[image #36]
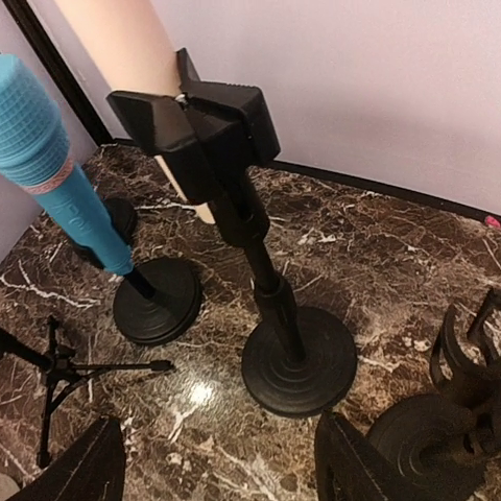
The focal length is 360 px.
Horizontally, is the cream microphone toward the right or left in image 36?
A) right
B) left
B
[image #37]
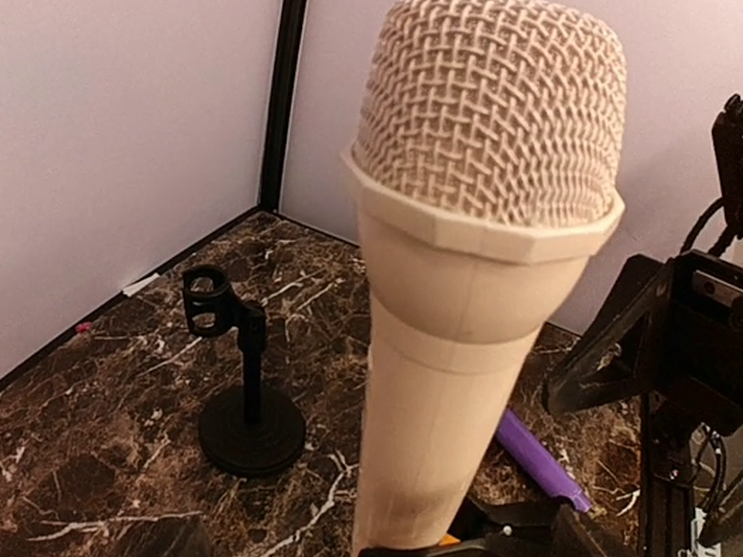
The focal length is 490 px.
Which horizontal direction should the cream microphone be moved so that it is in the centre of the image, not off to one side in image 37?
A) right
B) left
B
